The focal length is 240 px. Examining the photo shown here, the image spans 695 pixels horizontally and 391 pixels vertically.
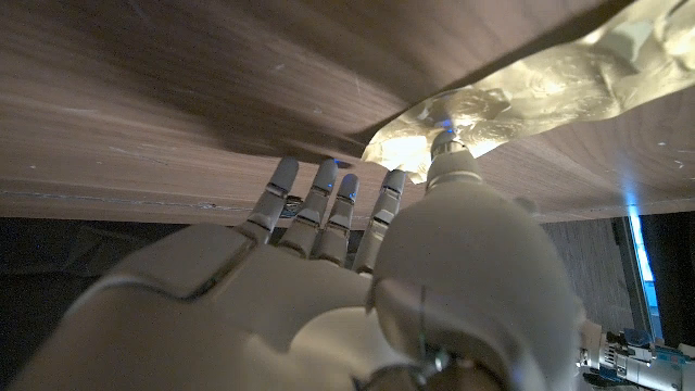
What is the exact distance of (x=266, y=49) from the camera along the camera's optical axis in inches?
3.32

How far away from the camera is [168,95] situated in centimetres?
10.9

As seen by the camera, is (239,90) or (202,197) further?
(202,197)

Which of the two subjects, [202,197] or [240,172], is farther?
[202,197]

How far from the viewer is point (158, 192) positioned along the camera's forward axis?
0.963 feet

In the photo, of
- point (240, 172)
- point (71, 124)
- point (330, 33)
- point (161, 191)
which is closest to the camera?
point (330, 33)

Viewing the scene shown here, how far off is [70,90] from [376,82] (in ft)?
0.442

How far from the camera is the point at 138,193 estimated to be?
0.298 metres

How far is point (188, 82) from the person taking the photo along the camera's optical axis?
0.101 m

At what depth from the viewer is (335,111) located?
0.401 feet

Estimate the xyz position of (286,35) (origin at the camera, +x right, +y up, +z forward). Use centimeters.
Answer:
(-2.2, 5.1, 7.9)

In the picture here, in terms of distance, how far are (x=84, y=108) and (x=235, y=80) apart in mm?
86

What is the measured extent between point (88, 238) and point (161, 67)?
2.058ft

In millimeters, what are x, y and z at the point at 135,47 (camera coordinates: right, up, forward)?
(-75, 50, 83)

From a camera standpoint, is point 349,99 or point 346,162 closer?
point 349,99

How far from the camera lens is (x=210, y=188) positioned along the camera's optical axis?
0.279 meters

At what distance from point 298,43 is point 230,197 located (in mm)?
282

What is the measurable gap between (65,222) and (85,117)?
0.553 meters

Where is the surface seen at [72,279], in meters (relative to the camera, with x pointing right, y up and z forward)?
(-0.549, -0.137, 0.474)

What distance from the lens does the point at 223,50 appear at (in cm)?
8.5

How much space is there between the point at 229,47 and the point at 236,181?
0.189m

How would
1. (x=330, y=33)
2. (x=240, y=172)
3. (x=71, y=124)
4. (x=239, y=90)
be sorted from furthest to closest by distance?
(x=240, y=172), (x=71, y=124), (x=239, y=90), (x=330, y=33)

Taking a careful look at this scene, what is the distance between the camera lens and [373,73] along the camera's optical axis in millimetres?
96
